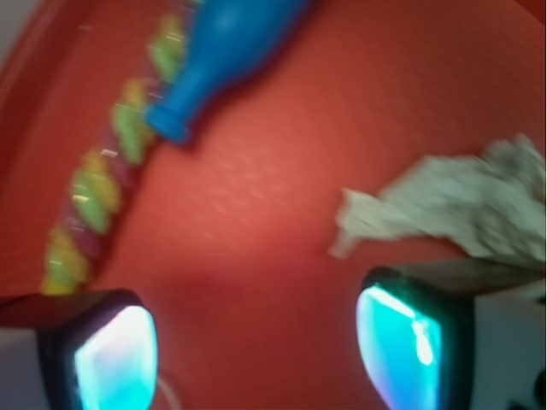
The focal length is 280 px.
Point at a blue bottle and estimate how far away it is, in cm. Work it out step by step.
Position in the image: (236, 33)
Endpoints: (192, 30), (245, 76)
Apparent size = sqrt((245 - 192)^2 + (76 - 30)^2) = 70 px
Actual size ≈ 2.4 cm
Depth = focal length * actual size / apparent size = 280 * 2.4 / 70 = 9.6 cm
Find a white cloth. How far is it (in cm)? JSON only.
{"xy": [483, 202], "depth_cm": 9.7}
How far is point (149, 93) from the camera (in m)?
0.103
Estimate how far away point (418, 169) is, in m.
0.108
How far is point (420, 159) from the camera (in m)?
0.114
